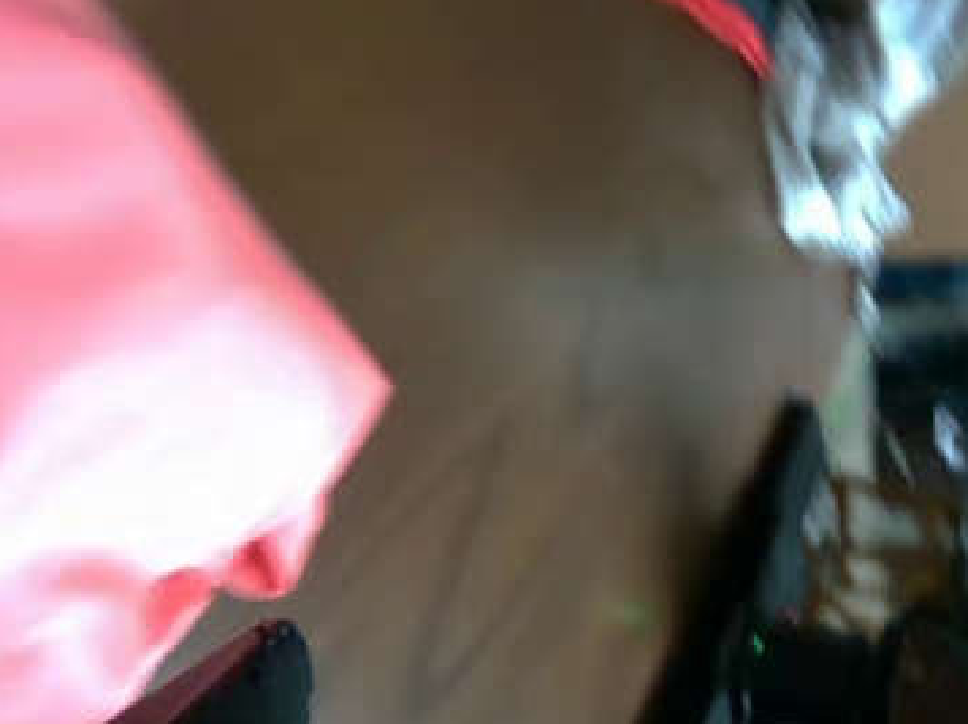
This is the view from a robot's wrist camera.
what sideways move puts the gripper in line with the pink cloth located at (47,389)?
Left by 3.6 in.
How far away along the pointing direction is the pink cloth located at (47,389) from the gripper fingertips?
2.4 in.
